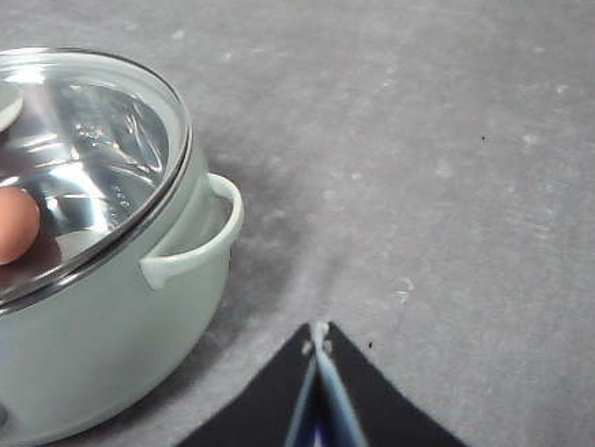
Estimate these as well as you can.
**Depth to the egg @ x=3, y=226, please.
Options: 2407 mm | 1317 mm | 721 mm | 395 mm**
395 mm

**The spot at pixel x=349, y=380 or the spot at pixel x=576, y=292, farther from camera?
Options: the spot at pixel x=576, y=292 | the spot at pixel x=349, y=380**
the spot at pixel x=576, y=292

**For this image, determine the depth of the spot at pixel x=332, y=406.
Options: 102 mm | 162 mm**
102 mm

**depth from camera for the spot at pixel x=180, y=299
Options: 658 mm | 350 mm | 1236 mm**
350 mm

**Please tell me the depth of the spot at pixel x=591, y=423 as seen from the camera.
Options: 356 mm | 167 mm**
356 mm

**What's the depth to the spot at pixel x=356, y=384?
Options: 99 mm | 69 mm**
99 mm

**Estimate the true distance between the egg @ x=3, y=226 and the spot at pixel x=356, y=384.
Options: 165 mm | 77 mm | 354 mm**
354 mm

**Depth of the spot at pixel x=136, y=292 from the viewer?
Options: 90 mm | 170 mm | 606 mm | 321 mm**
321 mm

